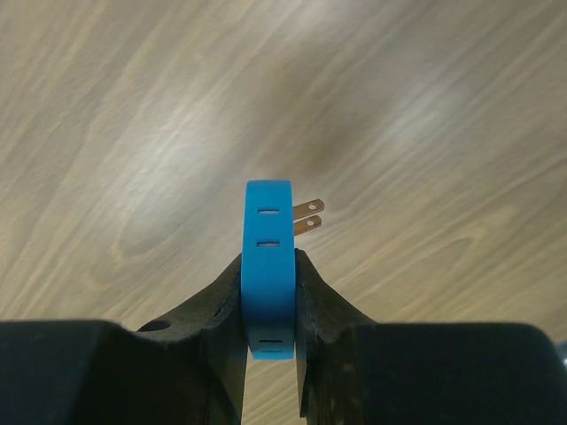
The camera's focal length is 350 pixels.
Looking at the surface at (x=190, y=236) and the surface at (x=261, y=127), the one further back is the surface at (x=190, y=236).
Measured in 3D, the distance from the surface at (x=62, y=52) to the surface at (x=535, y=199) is 0.275 metres.
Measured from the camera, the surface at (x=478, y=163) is 0.197 metres away.
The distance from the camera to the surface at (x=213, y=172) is 0.204 metres.
